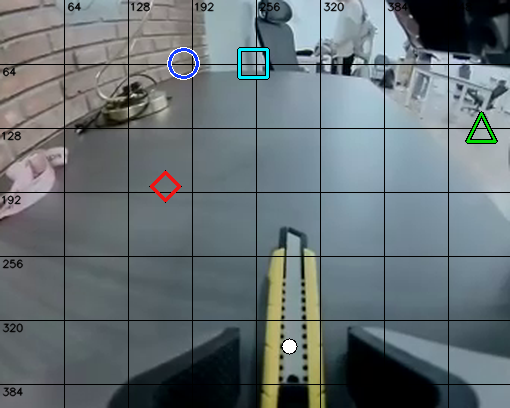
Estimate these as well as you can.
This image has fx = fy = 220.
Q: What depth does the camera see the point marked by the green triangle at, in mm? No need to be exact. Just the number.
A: 2558
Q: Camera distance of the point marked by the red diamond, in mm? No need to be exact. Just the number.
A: 225
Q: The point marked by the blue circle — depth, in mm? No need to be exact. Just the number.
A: 952
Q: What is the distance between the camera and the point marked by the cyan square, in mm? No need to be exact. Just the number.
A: 1286
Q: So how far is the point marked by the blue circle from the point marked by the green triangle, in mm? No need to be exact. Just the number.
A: 4410
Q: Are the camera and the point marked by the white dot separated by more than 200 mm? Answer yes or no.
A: No
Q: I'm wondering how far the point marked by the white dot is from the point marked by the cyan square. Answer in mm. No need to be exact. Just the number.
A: 1514
